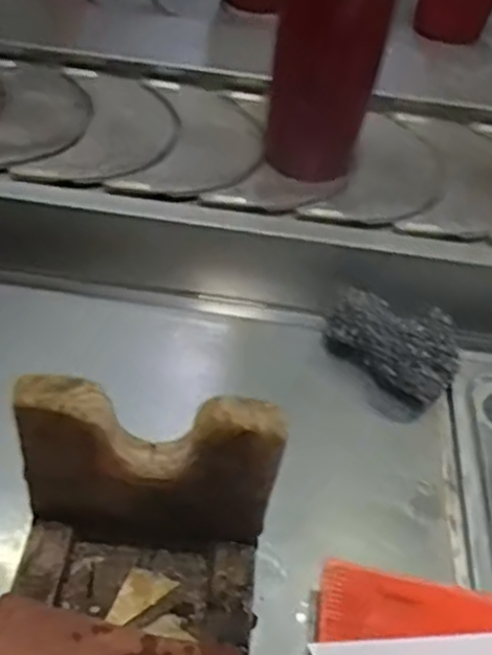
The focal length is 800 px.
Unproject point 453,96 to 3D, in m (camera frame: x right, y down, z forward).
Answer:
(0.189, -0.208, 0.787)

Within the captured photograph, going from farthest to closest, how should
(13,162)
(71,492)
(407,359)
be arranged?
(13,162) > (407,359) > (71,492)

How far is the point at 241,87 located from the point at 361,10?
19.5cm

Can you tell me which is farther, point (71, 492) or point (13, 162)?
point (13, 162)

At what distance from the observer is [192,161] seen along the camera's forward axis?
0.697 meters

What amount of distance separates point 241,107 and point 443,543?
18.34 inches

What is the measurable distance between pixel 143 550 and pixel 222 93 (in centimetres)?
50.2

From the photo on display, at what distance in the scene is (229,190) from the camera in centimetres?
66.7

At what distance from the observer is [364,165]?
2.324 feet

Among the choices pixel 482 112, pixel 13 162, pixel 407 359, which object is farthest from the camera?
pixel 482 112

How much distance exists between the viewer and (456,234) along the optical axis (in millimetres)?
661

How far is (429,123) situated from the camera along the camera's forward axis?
76.7 centimetres

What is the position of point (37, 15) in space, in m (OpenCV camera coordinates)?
(-0.226, -0.330, 0.892)

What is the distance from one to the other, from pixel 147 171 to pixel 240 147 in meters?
0.098

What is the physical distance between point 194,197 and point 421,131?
23.4cm

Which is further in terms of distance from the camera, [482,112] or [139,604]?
[482,112]

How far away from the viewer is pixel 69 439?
34.0cm

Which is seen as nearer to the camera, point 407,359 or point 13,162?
point 407,359

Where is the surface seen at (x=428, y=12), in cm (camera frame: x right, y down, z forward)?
(18.3, -31.6, 88.0)

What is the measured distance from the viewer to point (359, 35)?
0.629 metres

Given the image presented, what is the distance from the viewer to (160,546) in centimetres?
40.6

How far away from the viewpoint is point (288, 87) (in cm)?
64.7

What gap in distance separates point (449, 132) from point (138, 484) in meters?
0.522
